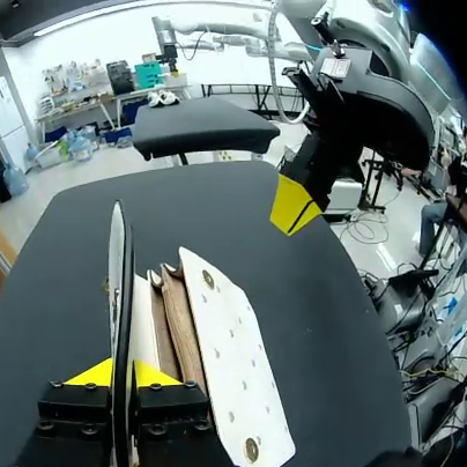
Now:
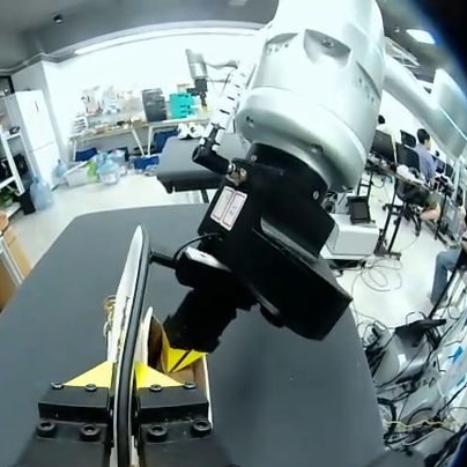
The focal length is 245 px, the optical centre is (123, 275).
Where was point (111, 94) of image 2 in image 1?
[75, 71]
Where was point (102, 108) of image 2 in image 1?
[67, 86]
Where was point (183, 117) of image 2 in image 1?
[151, 86]
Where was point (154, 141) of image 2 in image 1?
[123, 113]
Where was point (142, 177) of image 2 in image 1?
[115, 149]
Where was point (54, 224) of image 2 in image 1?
[33, 207]
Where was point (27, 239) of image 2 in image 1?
[8, 226]
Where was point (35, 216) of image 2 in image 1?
[12, 202]
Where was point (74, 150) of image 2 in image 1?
[43, 132]
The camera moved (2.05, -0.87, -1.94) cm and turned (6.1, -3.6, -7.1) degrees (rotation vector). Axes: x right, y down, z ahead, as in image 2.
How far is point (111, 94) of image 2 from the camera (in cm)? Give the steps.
In image 1: (75, 71)
Lens distortion: too large to triangulate
Estimated depth ≈ 365.0 cm
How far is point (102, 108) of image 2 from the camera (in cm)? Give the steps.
In image 1: (67, 86)
Lens distortion: too large to triangulate
Estimated depth ≈ 386.7 cm
